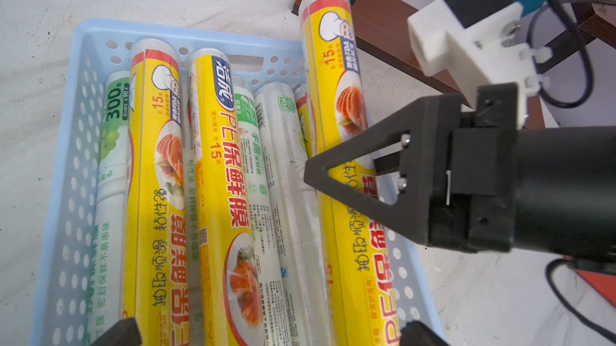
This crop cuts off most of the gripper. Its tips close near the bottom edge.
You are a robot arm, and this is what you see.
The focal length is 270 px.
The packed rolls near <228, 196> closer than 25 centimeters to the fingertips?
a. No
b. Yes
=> b
